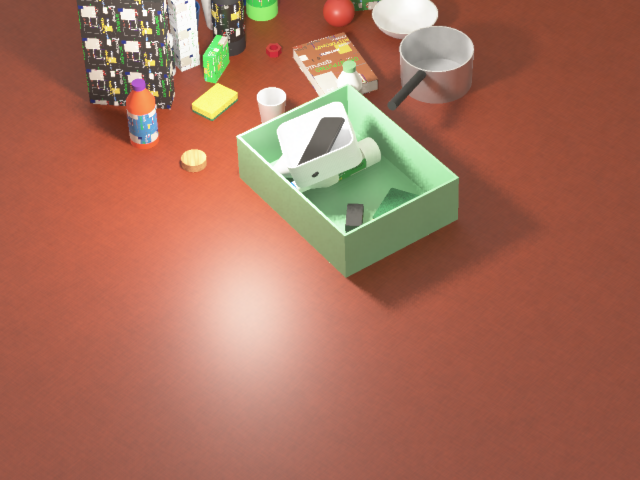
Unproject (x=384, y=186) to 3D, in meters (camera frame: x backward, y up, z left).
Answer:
(-4.751, 0.118, -0.142)

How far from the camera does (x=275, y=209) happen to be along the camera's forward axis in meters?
4.701

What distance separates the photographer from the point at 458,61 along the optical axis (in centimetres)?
505.1

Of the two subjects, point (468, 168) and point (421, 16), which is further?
point (421, 16)

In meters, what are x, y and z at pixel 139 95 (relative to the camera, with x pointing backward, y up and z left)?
(-4.784, 0.320, 0.399)

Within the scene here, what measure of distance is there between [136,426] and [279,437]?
285mm

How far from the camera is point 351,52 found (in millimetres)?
5052

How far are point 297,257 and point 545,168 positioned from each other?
60.9 cm

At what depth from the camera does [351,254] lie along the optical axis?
4516 millimetres

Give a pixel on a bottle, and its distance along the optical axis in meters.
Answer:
(142,116), 4.805 meters

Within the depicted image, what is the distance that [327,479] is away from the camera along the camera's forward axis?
4.147 meters

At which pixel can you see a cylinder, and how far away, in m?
[193, 160], 4.805 m

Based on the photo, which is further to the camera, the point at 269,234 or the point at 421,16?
the point at 421,16

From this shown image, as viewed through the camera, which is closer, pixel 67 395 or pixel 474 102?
pixel 67 395

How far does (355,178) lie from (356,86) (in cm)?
22.1

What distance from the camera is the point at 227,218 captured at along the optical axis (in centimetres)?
469.4

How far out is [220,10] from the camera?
5.016 m

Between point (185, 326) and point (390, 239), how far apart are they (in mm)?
475

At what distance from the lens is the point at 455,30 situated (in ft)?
16.407
